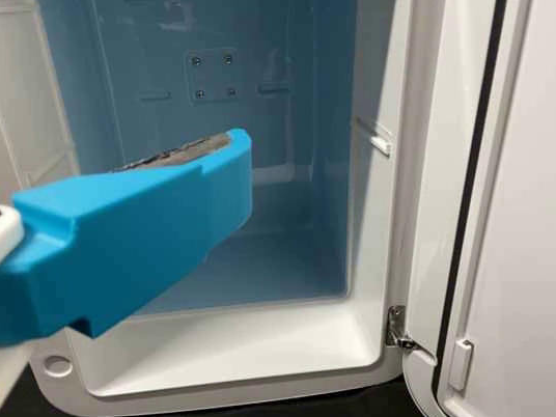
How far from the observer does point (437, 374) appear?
287 mm

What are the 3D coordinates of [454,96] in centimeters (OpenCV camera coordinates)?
(8.6, -5.5, 22.7)

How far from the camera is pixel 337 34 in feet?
1.15

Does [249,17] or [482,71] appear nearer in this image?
[482,71]

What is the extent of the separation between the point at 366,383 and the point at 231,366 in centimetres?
10.0

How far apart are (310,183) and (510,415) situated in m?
0.28

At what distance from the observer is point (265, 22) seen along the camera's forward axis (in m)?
0.40

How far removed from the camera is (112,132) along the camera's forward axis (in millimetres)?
422

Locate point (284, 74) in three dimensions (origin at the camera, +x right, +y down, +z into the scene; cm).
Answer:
(0.6, -12.6, 42.5)

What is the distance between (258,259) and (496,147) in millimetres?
274

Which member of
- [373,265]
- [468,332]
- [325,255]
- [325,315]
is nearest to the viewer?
[468,332]

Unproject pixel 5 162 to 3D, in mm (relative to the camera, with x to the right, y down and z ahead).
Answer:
(-143, -24, 235)

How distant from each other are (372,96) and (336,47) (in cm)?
9.0

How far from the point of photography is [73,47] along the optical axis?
342 mm

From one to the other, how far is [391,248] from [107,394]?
0.22 m

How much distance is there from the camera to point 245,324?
0.37m

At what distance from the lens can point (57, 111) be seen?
11.72 inches

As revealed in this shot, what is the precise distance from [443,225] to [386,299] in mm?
74

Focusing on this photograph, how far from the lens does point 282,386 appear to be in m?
0.33

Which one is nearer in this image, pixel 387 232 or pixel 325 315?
pixel 387 232

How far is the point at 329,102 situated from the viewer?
1.281ft

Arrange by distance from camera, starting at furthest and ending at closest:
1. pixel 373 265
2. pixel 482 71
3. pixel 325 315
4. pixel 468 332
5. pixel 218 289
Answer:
pixel 218 289
pixel 325 315
pixel 373 265
pixel 468 332
pixel 482 71

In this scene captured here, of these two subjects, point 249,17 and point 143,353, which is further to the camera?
point 249,17
